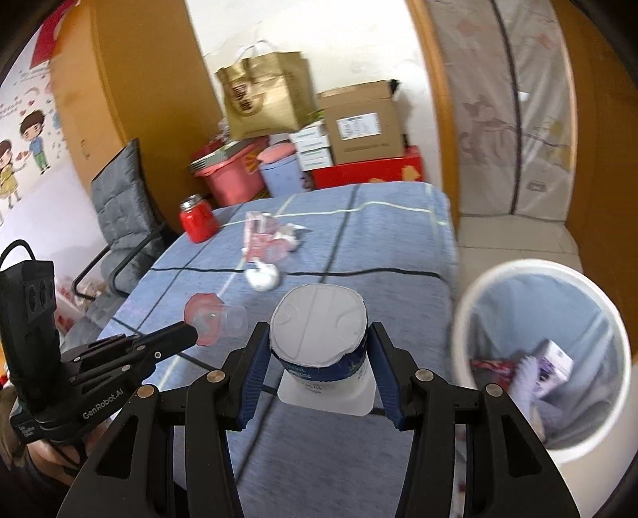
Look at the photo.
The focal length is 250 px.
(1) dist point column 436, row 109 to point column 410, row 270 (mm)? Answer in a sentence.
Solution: The segment joining point column 436, row 109 and point column 410, row 270 has a length of 770 millimeters.
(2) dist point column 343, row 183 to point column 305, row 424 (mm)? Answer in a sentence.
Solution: The segment joining point column 343, row 183 and point column 305, row 424 has a length of 801 millimeters.
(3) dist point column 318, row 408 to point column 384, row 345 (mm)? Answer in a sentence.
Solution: The segment joining point column 318, row 408 and point column 384, row 345 has a length of 69 millimeters.
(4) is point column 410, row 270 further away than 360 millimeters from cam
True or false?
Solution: false
